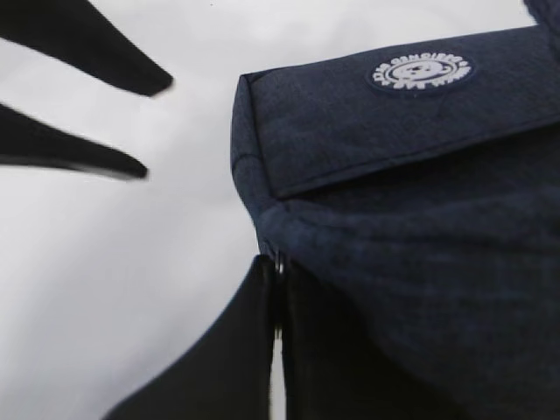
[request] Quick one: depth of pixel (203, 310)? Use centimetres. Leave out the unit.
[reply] 28.0
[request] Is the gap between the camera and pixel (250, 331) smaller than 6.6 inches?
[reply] Yes
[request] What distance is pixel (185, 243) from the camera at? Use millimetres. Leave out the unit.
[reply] 312
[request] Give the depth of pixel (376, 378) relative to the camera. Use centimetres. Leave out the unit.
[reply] 6.6
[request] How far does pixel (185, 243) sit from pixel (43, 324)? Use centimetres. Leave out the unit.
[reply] 10.6
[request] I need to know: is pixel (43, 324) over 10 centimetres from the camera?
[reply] Yes
